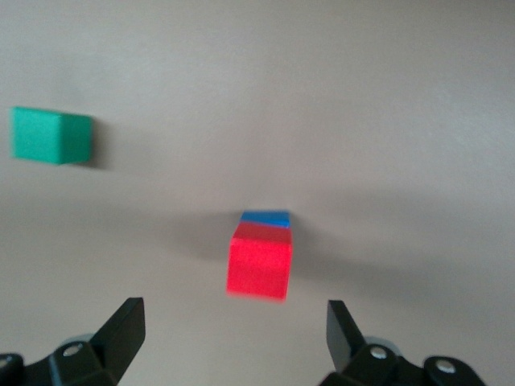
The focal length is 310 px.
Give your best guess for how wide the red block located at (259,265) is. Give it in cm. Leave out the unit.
5.0

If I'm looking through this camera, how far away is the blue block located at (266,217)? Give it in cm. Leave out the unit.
32.2

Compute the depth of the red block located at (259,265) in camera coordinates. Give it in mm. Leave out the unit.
255

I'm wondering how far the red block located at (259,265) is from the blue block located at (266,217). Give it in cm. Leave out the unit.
7.6

